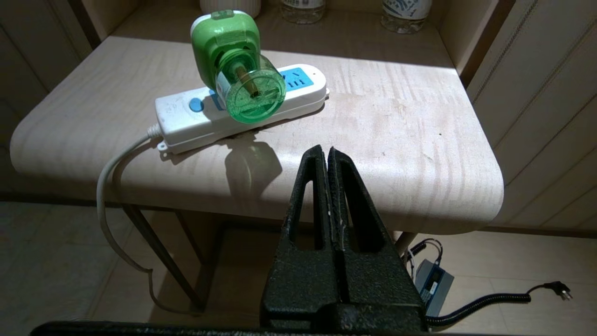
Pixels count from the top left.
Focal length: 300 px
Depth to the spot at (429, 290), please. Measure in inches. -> 37.1 in
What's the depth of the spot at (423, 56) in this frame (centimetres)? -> 42.2 cm
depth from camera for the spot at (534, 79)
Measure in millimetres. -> 623 mm
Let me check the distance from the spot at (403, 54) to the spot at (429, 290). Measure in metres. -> 0.801 m
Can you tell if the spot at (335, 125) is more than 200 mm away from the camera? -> yes
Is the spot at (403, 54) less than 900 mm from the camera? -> yes
